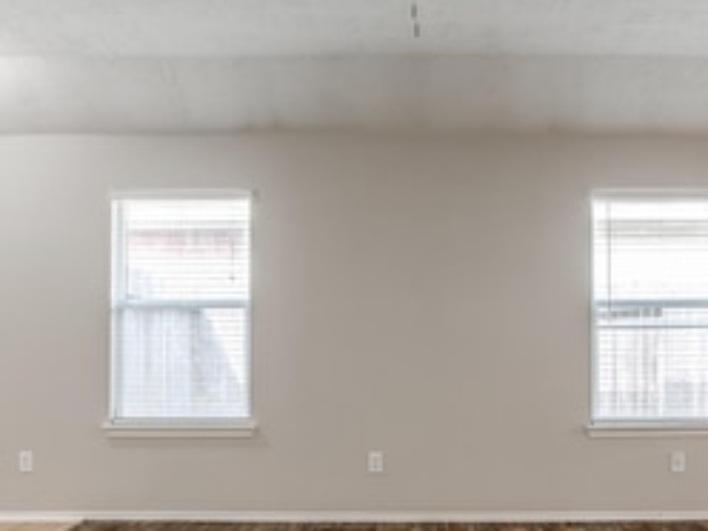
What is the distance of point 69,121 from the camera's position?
17.9ft

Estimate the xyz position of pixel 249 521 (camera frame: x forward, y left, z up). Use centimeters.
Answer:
(518, 62, -157)

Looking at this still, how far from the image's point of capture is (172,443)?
5.33 m

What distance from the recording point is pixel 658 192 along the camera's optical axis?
5165mm

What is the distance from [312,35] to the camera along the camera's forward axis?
4.52 meters

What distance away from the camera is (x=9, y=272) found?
218 inches

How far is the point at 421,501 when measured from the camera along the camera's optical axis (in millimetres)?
5135

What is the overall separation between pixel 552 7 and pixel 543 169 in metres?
1.39

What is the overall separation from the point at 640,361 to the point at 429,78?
2.17 meters

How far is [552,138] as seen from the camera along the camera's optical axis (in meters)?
5.25

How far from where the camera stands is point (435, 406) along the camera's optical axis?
204 inches

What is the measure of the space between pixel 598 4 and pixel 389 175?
177 centimetres

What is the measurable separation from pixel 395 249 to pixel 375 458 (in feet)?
4.26

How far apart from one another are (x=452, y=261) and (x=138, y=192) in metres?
2.01

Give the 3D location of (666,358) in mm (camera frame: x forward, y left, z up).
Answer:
(5130, -1975, -585)

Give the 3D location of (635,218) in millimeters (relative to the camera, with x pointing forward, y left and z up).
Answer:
(5206, -1785, 294)

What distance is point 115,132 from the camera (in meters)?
5.50

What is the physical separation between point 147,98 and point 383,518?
9.53 ft
